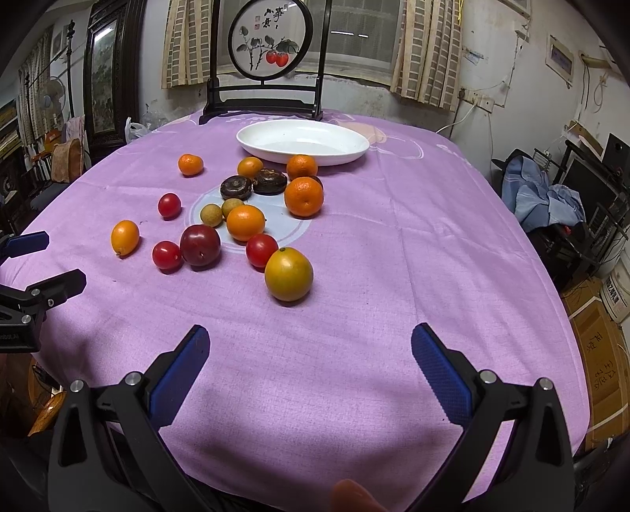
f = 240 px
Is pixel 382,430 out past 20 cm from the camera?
Nope
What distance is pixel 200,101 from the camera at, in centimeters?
Roughly 113.4 cm
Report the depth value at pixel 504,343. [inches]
Roughly 6.4 in
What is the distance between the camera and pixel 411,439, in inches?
Roughly 4.4 in
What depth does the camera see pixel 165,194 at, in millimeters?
Roughly 251 mm
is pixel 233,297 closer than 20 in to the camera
Yep
